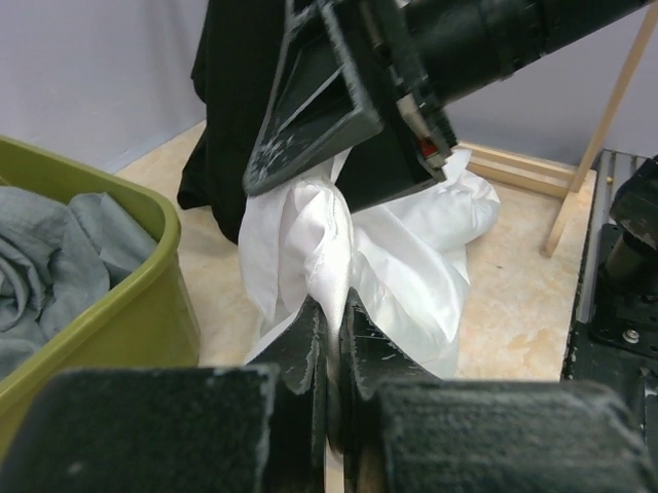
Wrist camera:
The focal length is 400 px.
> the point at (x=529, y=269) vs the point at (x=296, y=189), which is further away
I'd go with the point at (x=529, y=269).
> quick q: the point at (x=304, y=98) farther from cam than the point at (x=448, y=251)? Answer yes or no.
No
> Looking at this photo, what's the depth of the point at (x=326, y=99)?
Close to 17.6 centimetres.
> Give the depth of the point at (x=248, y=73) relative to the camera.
I'd say 40.3 centimetres.
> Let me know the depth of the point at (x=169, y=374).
That's 3.4 centimetres.
